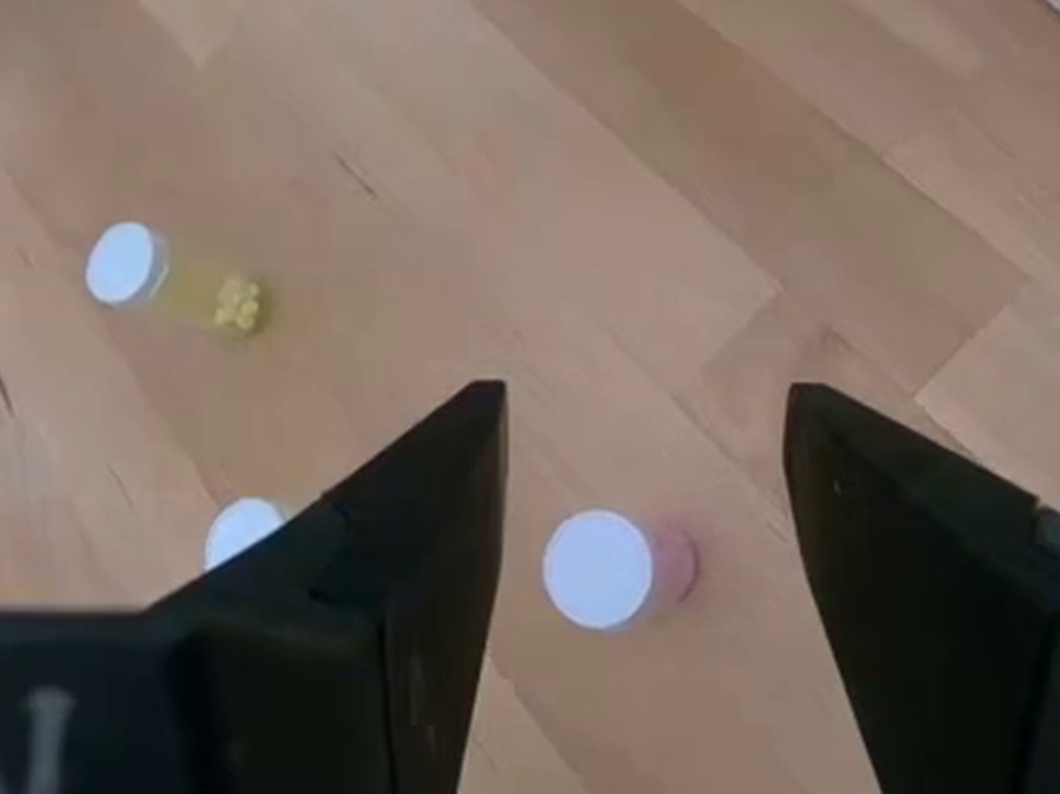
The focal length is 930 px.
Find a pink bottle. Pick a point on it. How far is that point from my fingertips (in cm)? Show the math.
Where the fingertips would meet: pixel (640, 434), depth: about 10.9 cm
Pink bottle: pixel (601, 572), depth: about 21.0 cm
Forward = object depth - fingertip depth = 21.0 - 10.9 = 10.1 cm
Right of the fingertips: about 0.1 cm
Down from the fingertips: about 4.9 cm
Straight-line distance = sqrt(forward^2 + right^2 + down^2) = sqrt(10.1^2 + 0.1^2 + 4.9^2) = 11.2 cm
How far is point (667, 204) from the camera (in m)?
0.296
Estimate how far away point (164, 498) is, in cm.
32.9
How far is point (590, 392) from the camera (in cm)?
28.7
